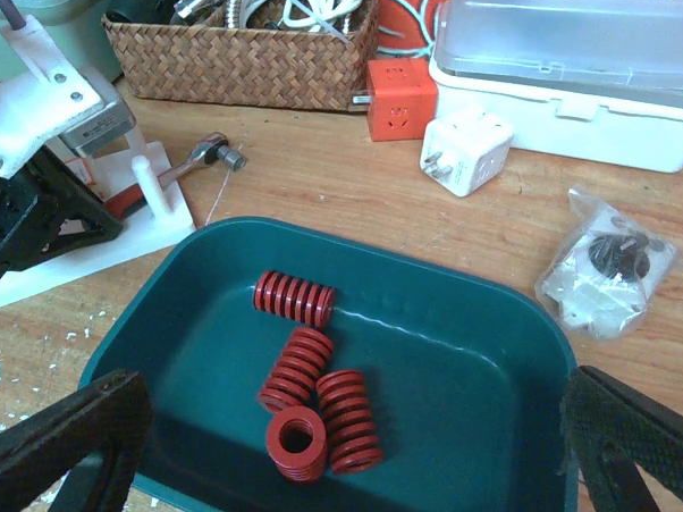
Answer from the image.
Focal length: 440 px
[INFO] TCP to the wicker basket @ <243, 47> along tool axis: 38.4 centimeters
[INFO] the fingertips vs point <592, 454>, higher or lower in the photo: higher
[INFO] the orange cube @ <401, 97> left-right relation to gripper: right
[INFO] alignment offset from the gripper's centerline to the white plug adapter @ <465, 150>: right by 8.8 centimeters, then down by 2.7 centimeters
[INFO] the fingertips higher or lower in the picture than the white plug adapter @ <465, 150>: lower
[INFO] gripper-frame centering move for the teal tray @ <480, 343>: right by 8.2 centimeters, then down by 12.3 centimeters
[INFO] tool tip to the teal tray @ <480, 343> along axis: 16.1 centimeters
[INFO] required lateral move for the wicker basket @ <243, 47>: left
